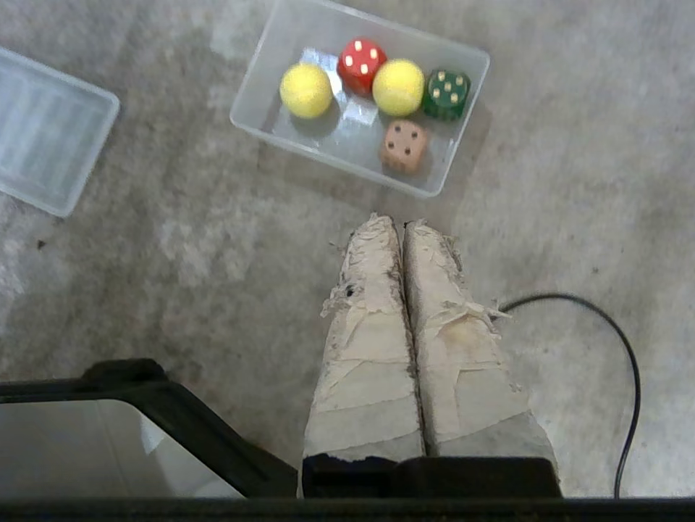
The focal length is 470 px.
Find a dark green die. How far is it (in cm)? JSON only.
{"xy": [446, 95], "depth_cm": 55.0}
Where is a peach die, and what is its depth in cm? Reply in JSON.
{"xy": [405, 146], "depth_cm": 55.0}
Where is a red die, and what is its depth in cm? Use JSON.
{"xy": [362, 65], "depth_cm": 56.1}
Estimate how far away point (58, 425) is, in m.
0.36
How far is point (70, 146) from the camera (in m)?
0.64
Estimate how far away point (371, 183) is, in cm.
60.5
